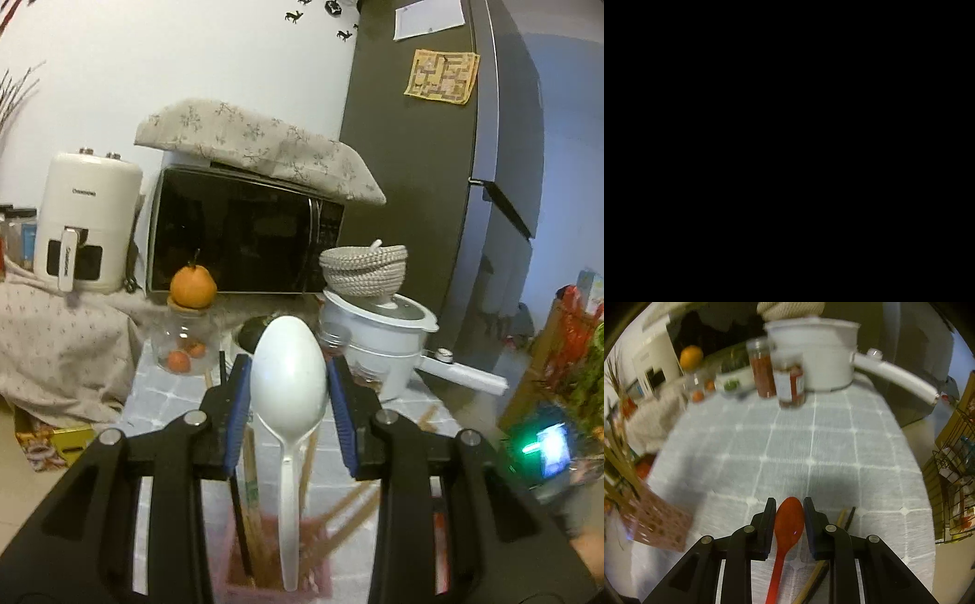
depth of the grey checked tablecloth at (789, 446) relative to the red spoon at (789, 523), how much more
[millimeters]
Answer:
100
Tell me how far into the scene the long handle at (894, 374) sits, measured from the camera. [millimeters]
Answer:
183
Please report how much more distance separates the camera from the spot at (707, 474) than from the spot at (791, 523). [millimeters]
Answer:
88
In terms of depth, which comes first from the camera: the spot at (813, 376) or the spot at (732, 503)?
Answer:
spot at (732, 503)
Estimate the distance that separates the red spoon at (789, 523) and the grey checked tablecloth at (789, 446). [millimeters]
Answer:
131
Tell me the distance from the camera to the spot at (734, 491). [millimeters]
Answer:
193
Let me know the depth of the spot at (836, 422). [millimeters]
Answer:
244
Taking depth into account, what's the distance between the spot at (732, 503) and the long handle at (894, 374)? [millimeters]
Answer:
370
